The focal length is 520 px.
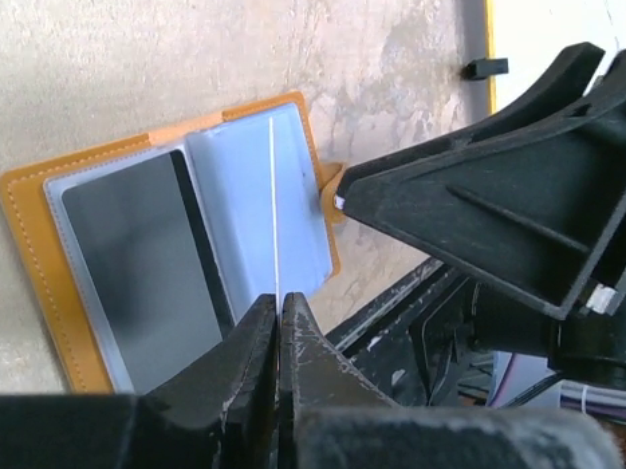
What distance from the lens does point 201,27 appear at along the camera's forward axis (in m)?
0.223

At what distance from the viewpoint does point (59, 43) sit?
0.572 feet

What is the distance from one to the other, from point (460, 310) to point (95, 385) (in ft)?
1.000

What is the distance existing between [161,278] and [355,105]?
17.4 cm

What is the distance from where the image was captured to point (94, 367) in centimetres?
18.2

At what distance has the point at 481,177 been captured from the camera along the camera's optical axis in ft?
0.576

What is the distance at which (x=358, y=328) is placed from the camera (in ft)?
1.073

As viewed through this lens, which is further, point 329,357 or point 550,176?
point 550,176

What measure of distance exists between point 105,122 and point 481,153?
0.440ft

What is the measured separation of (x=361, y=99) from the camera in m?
0.323

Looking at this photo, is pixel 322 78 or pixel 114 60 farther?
pixel 322 78

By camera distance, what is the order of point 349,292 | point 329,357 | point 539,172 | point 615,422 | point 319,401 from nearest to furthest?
point 319,401
point 329,357
point 539,172
point 349,292
point 615,422

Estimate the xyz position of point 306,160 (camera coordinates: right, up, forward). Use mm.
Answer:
(-3, 37, 260)

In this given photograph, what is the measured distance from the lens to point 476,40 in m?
0.470

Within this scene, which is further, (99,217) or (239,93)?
(239,93)

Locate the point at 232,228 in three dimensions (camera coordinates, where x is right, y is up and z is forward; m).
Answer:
(-0.035, 0.003, 0.226)

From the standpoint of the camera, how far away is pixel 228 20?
235 millimetres

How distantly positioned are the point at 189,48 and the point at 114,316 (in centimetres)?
11.4

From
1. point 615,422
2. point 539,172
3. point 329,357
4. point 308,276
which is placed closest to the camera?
point 329,357

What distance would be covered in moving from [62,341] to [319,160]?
6.52 inches

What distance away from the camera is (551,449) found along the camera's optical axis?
0.031m

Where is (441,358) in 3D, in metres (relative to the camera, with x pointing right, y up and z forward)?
(0.097, -0.093, 0.397)
